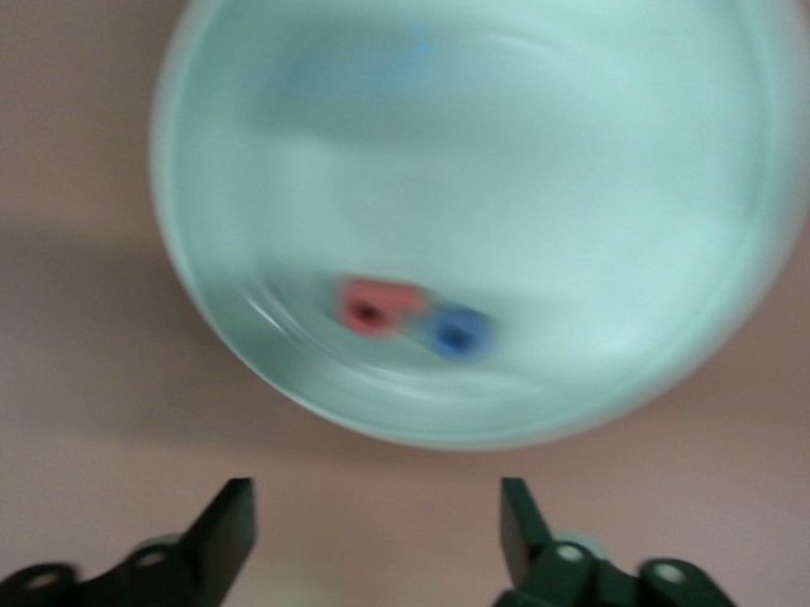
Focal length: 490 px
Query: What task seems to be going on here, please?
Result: Moving small pieces into or out of a dish
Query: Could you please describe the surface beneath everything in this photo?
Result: Everything is on a plain, pinkish-brown surface.
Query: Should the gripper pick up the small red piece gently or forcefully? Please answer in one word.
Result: Gently
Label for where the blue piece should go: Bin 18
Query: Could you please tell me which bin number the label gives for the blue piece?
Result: The label says the blue piece should go in bin 18.
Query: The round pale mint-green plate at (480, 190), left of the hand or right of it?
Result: Hmm, right.
